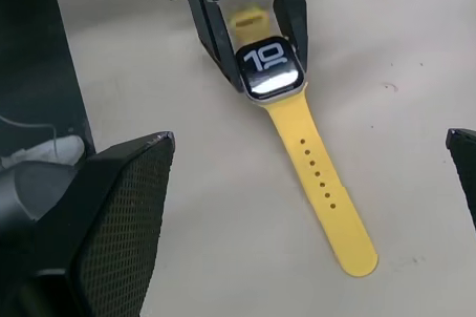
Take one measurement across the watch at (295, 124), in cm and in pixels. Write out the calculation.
Real size ≈ 17.6 cm
Edges: (241, 11), (367, 274)
Apparent size = √((367 - 241)² + (274 - 11)²) = 292 px
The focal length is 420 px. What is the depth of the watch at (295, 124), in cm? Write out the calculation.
Distance from the camera = focal length × real size / apparent size = 420 × 17.6 / 292 = 25.3 cm
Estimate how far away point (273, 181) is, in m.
0.246
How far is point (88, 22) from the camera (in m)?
0.338
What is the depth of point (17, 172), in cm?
29.5
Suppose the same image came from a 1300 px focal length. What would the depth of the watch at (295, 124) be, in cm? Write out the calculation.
Distance from the camera = focal length × real size / apparent size = 1300 × 17.6 / 292 = 78.4 cm
